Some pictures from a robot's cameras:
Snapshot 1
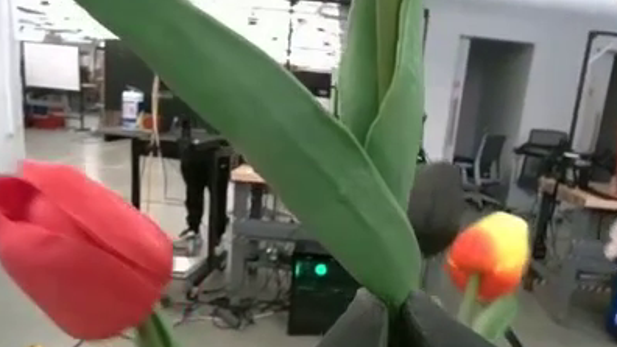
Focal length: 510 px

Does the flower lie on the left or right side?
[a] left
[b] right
[a]
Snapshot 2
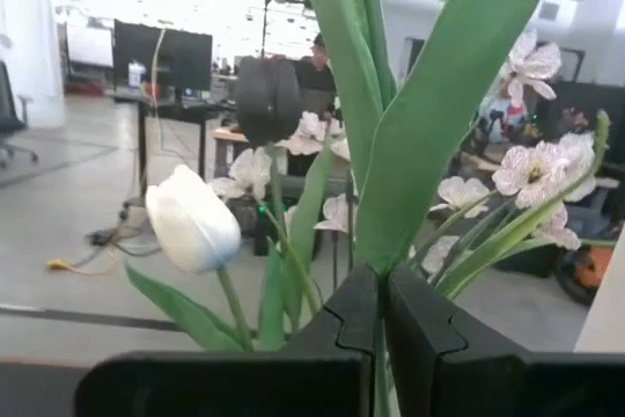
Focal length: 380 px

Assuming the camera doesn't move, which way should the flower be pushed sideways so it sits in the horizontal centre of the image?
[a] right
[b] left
[a]
